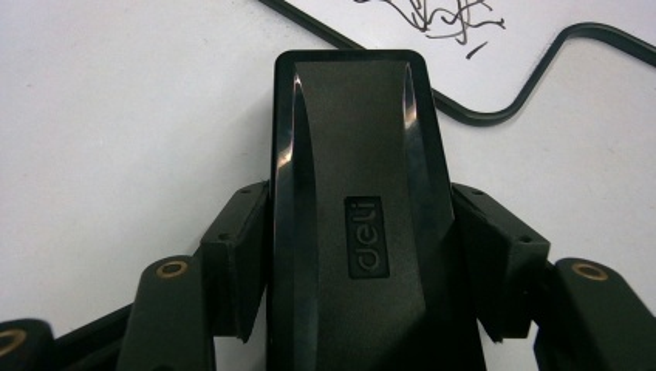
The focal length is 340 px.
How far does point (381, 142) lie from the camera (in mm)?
88

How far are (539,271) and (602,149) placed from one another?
98 millimetres

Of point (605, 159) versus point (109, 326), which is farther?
point (605, 159)

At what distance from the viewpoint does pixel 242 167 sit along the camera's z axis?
0.12m

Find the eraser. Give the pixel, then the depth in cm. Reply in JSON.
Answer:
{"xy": [356, 116], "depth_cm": 9.0}

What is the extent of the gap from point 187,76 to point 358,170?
3.78 inches

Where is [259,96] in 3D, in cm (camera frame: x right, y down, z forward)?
(-2.8, -3.6, 13.6)

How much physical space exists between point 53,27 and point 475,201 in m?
0.19

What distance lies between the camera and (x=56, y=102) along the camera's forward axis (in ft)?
0.44

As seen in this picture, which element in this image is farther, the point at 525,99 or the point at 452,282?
the point at 525,99

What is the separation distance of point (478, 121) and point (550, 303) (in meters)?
0.09

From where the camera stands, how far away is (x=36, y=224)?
115 mm

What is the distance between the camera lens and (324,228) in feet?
0.26

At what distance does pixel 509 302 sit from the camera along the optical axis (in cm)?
6.8

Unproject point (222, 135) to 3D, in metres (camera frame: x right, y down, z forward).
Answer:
(-0.041, -0.020, 0.130)

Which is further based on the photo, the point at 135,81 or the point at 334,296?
the point at 135,81

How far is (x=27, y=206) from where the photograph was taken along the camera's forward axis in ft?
0.39

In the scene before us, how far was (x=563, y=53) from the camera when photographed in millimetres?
149
